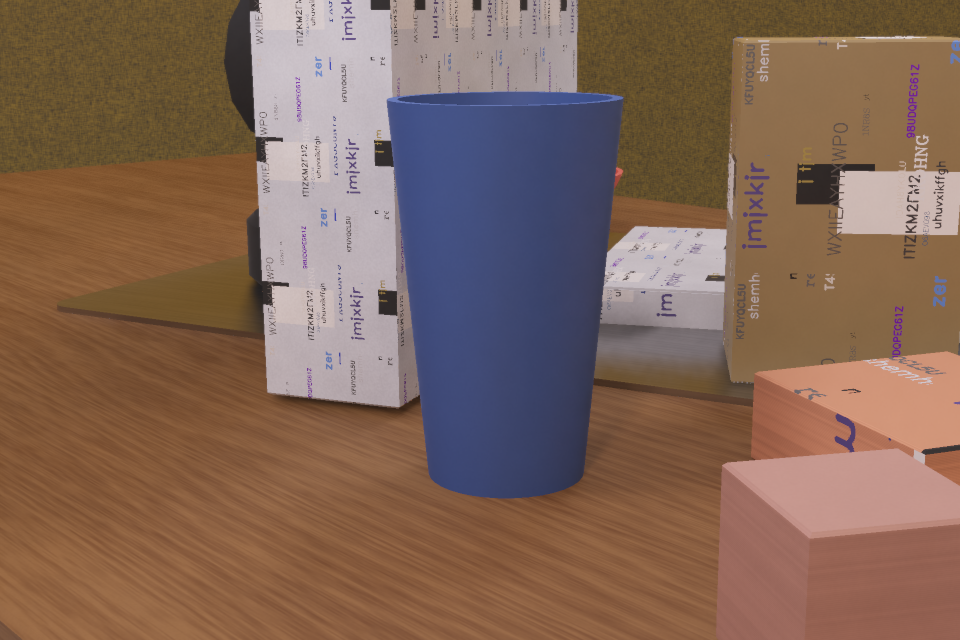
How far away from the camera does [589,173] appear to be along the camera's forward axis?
0.35 m

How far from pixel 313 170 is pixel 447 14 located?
75 mm

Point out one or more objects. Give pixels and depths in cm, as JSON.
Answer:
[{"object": "box", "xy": [842, 201], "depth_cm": 45.8}]

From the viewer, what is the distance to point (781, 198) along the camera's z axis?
0.46 m

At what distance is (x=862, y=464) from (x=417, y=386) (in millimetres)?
213

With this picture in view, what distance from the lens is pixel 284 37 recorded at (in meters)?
0.44

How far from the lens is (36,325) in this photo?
1.936ft

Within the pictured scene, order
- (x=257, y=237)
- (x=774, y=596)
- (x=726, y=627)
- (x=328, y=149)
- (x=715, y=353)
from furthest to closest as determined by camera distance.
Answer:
(x=257, y=237)
(x=715, y=353)
(x=328, y=149)
(x=726, y=627)
(x=774, y=596)

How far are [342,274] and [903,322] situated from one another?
199 mm

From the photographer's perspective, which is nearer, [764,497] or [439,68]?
[764,497]

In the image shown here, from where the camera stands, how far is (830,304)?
0.47 metres

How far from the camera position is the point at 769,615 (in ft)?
0.85

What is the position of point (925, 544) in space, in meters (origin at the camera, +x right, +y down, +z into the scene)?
(0.083, 0.042, 0.244)

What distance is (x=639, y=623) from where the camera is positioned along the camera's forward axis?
0.969 ft

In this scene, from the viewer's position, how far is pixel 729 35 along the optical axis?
11.509 ft

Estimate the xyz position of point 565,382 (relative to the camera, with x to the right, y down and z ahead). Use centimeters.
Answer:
(2.4, 1.8, 36.8)

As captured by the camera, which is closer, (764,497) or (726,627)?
(764,497)

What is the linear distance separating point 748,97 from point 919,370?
0.12 meters
